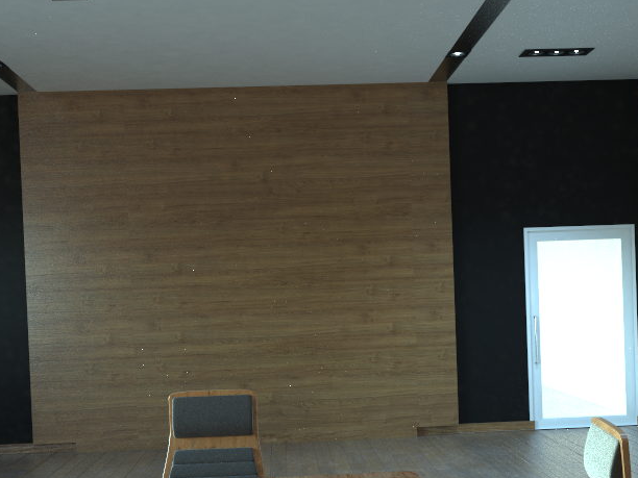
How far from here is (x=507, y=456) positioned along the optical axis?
8.24 meters

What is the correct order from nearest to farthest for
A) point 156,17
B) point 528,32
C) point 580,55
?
1. point 156,17
2. point 528,32
3. point 580,55

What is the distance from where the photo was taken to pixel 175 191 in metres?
9.62

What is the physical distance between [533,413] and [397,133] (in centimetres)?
331

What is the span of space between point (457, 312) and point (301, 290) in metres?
1.67

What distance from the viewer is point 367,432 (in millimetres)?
9524

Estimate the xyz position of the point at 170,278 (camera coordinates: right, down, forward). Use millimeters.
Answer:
(-1536, 413, 9564)

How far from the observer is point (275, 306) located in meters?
9.60

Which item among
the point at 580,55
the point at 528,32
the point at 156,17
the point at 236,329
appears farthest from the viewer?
the point at 236,329

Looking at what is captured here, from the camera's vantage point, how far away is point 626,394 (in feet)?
32.2

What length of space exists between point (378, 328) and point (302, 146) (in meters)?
2.06

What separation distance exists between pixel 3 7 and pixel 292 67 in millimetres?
2901

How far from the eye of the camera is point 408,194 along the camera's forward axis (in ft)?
31.9

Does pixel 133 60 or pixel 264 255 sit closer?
pixel 133 60

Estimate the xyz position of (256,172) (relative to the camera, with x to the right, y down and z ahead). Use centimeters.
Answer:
(-64, -69, 967)

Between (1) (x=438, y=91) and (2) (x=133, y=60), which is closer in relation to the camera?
(2) (x=133, y=60)

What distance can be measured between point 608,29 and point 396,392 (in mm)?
4082

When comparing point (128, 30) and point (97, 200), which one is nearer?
point (128, 30)

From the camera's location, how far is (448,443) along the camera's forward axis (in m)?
9.09

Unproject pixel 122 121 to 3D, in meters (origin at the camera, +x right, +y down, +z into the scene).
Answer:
(-2.02, -1.20, 9.65)

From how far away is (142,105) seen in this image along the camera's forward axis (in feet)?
31.7

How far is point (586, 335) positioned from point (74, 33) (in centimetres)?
597

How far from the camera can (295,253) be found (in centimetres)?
964
